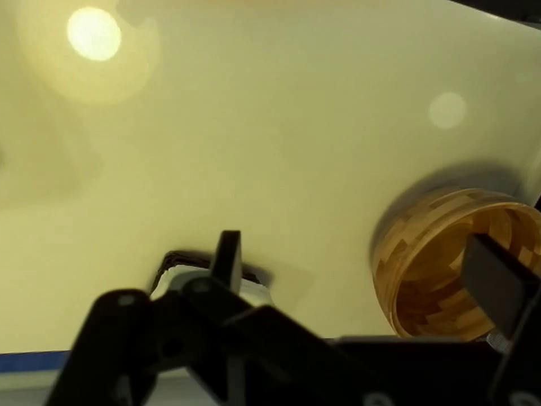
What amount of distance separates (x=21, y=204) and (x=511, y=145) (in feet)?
2.53

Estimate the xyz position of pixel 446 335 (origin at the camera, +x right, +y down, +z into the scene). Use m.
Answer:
(0.309, 0.234, 0.725)

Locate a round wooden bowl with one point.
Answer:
(463, 265)

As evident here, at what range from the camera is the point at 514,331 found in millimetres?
126

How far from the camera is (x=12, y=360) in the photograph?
0.69 meters

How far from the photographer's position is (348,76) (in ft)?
1.88

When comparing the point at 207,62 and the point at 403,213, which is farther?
the point at 403,213

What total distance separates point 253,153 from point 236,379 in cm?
51.2

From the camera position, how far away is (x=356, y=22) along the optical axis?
0.54m

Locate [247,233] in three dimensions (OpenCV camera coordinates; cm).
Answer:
(-3.8, 4.9, 66.9)

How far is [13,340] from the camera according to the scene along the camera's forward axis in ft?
2.18

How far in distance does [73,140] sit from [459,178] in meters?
0.61

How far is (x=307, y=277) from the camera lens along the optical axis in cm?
75.4

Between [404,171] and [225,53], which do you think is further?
[404,171]

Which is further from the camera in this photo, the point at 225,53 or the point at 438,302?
the point at 438,302

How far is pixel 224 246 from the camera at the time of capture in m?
0.14

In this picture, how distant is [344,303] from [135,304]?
0.75 metres

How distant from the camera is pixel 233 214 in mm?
642
